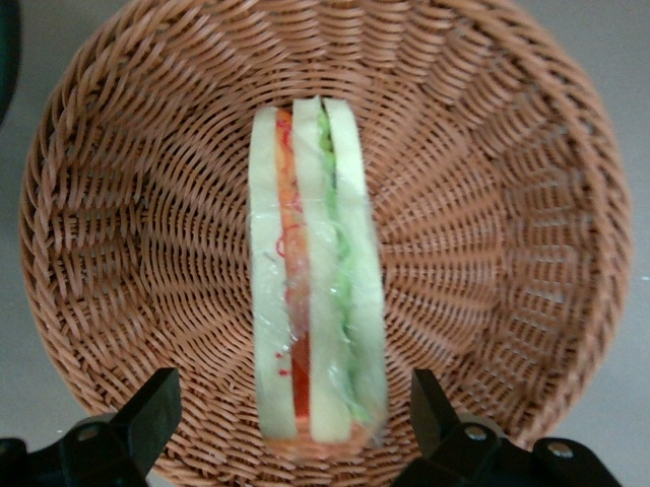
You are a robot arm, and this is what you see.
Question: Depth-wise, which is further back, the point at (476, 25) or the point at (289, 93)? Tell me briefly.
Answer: It would be the point at (289, 93).

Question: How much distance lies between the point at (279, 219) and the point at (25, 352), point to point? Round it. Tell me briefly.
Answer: I'd say 0.23 meters.

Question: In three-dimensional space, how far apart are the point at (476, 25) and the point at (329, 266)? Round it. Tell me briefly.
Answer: roughly 0.12 meters

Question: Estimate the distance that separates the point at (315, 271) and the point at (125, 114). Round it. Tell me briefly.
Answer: I'd say 0.13 meters.

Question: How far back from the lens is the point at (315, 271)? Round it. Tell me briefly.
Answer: Roughly 0.16 meters from the viewpoint.

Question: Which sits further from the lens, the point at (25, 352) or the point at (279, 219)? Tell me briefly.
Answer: The point at (25, 352), I'd say.

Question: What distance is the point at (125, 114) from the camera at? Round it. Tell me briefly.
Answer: Close to 0.20 meters.

